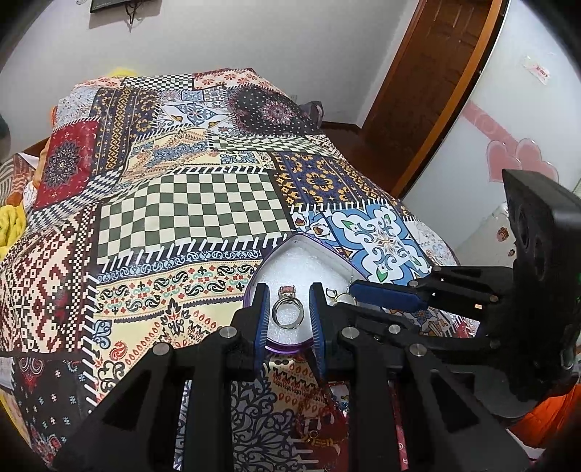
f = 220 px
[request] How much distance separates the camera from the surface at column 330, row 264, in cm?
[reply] Roughly 18.4 cm
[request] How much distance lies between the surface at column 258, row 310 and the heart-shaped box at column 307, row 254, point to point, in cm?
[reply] Roughly 9.9 cm
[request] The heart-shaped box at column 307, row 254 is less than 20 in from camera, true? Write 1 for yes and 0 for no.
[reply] 1
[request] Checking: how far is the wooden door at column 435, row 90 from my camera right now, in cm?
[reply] Roughly 120.5 cm
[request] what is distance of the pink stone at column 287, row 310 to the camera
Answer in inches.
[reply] Roughly 5.7 in
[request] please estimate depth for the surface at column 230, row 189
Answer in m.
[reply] Roughly 0.244 m
